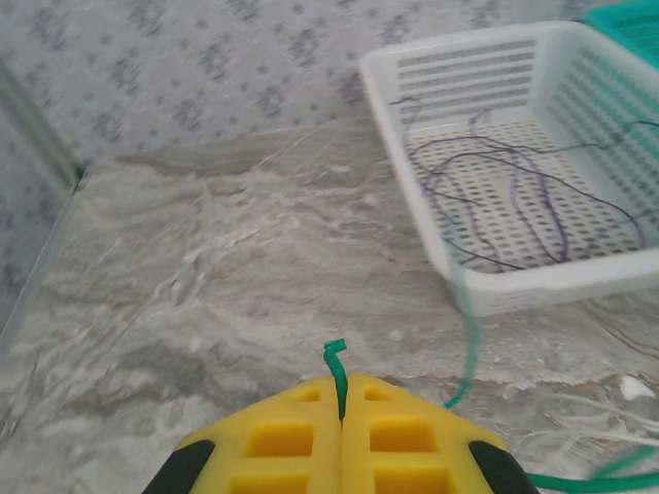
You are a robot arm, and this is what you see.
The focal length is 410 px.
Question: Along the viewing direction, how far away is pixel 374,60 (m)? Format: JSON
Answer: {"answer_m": 0.459}

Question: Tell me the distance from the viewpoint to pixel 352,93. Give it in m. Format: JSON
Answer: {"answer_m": 0.559}

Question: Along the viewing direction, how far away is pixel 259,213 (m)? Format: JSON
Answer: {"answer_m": 0.461}

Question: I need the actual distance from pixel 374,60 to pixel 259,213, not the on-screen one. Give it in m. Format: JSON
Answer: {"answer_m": 0.218}

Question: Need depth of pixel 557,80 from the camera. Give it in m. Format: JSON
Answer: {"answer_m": 0.478}

